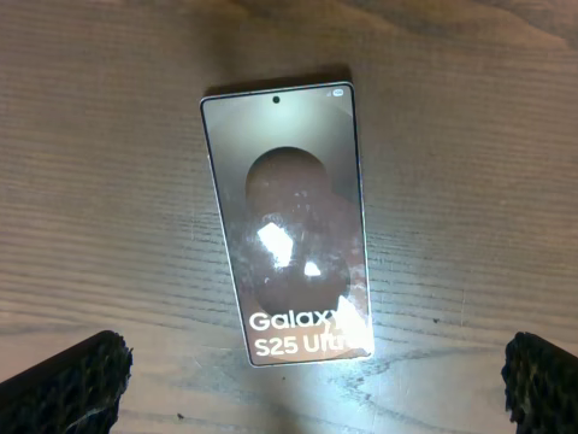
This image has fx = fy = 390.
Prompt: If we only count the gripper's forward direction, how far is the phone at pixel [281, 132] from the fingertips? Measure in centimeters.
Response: 12.6 cm along the approach axis.

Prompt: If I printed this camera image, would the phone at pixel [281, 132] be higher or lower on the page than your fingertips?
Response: The phone at pixel [281, 132] is higher in the camera image.

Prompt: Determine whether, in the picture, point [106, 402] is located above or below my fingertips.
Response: Point [106, 402] appears below the fingertips in the picture.

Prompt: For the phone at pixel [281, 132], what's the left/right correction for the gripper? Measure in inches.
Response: From here, 0.7 in to the left.

